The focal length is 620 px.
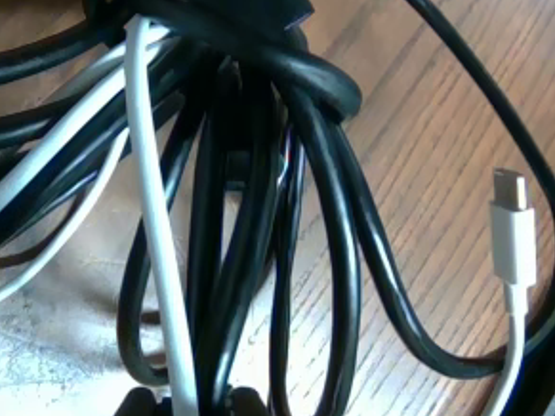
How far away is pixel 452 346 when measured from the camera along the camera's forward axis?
248 millimetres

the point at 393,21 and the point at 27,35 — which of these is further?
the point at 393,21

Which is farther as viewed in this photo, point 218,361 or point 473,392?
point 473,392

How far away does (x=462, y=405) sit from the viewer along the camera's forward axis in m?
0.253

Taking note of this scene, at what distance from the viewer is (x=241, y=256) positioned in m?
0.093

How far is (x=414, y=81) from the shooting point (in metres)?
0.227

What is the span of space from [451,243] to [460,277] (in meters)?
0.015

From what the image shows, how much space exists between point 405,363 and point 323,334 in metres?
0.040

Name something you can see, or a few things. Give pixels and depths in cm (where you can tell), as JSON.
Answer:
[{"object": "white plug", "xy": [510, 228]}, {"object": "knot", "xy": [210, 6], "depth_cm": 9.5}, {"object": "white cable", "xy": [159, 224]}]

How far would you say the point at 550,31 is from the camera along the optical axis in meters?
0.262

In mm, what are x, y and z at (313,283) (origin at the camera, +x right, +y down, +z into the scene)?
(11, 25, 210)

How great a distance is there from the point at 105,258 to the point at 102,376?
0.034 m

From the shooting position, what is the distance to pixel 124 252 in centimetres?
17.4

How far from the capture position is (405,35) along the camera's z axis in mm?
223

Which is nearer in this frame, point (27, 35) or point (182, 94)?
point (182, 94)

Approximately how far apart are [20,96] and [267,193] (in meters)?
0.091

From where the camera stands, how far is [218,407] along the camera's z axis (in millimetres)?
82

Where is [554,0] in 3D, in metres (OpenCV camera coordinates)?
(0.109, -0.083, 0.262)
